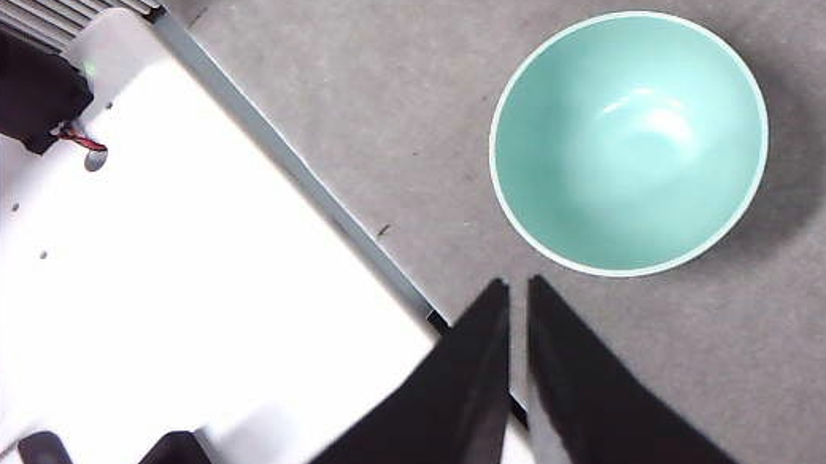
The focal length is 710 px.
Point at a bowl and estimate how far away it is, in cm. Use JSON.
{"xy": [631, 131], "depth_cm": 36.4}
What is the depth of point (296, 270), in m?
0.40
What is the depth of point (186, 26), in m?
0.49
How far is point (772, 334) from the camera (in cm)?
31.1
